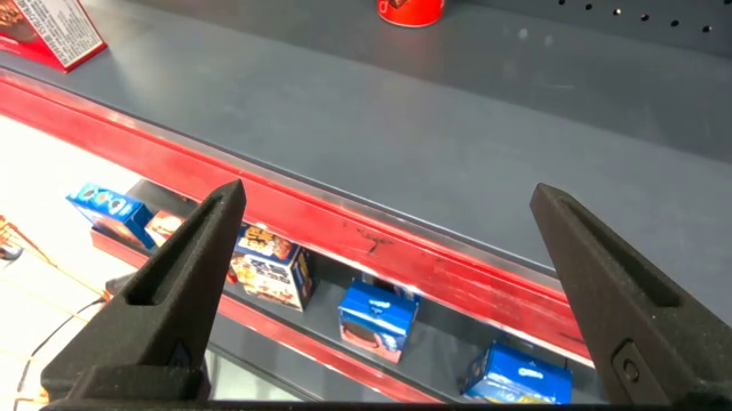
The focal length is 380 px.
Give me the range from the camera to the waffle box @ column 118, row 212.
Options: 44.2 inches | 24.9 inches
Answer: 24.9 inches
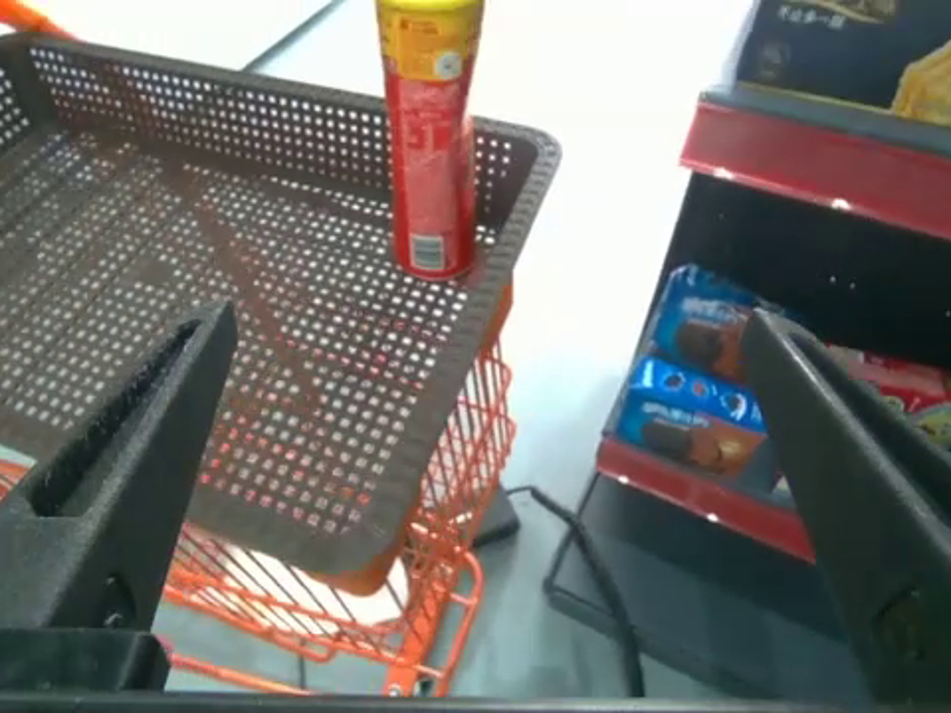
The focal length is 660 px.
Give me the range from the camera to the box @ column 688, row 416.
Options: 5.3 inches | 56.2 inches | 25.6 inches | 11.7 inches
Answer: 25.6 inches
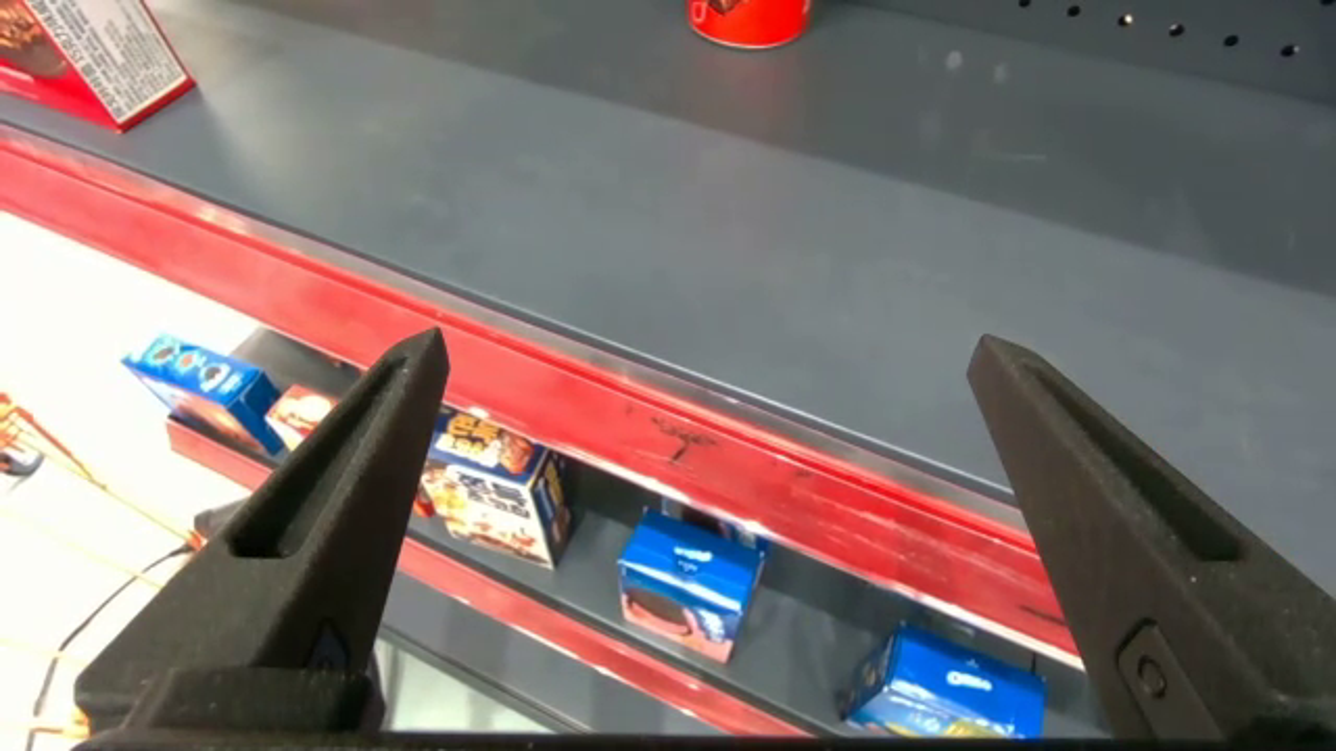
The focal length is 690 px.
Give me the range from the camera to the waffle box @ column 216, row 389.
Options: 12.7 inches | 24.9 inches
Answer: 24.9 inches
